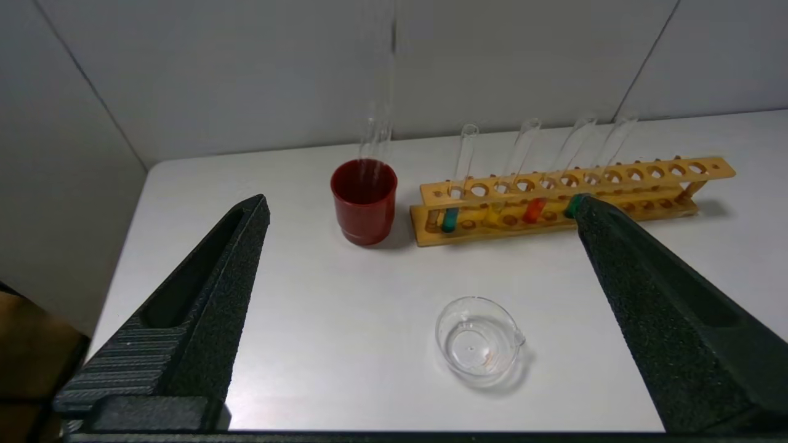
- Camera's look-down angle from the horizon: 53°
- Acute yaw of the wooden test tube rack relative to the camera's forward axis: 81°
